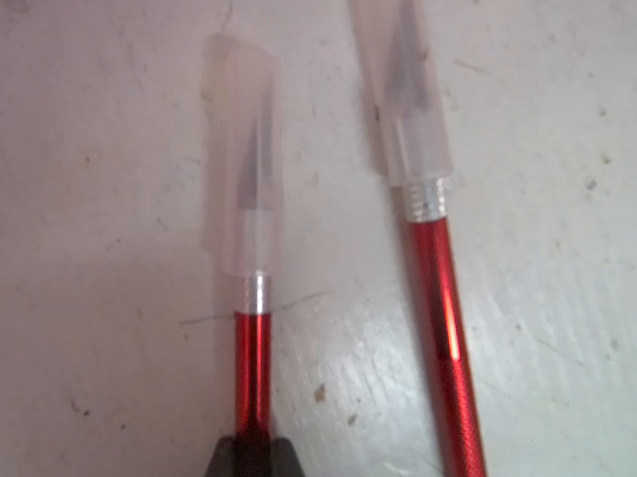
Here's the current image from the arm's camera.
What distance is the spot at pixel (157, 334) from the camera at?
9.0 cm.

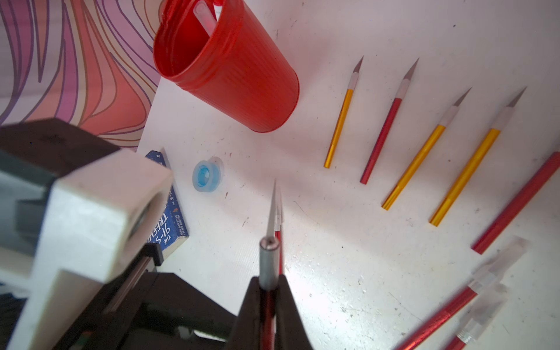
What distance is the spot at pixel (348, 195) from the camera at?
23.4 cm.

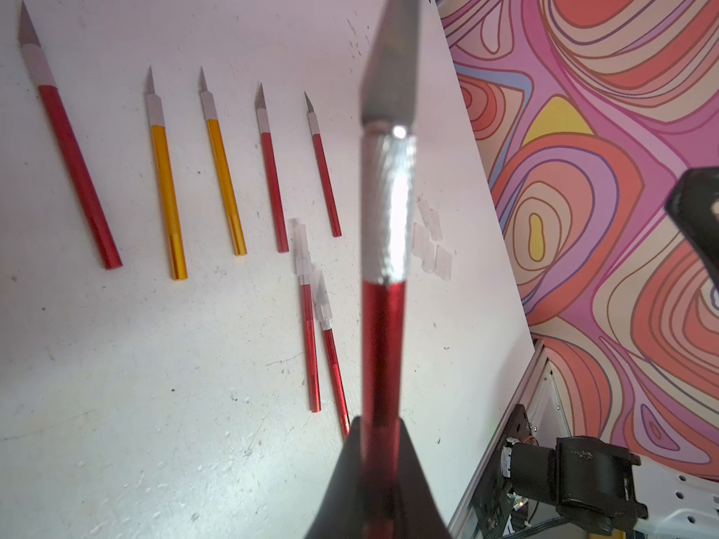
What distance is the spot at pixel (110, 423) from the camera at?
16.3 cm.

